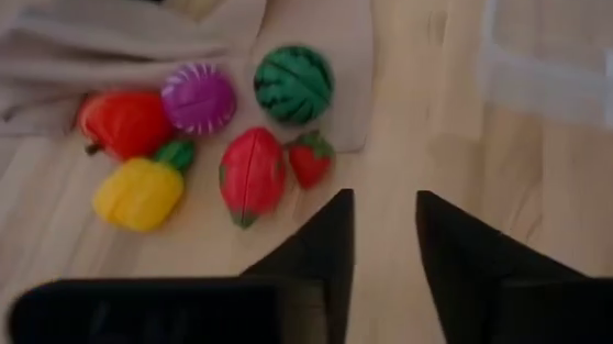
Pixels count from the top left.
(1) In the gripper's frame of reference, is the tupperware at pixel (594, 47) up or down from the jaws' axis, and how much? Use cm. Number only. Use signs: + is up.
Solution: 3
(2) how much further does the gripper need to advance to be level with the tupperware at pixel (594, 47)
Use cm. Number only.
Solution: 24
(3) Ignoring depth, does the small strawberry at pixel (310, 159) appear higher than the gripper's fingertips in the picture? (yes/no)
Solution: yes
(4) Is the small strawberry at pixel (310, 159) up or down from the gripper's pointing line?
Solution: down
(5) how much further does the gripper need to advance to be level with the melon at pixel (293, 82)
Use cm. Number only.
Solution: 15
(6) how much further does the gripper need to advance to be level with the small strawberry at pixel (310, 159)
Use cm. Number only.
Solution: 15
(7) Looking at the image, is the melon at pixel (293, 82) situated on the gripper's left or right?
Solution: left
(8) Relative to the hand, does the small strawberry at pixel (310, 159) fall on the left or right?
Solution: left
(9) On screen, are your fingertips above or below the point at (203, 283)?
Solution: above
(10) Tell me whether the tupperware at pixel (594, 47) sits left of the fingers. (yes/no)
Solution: no
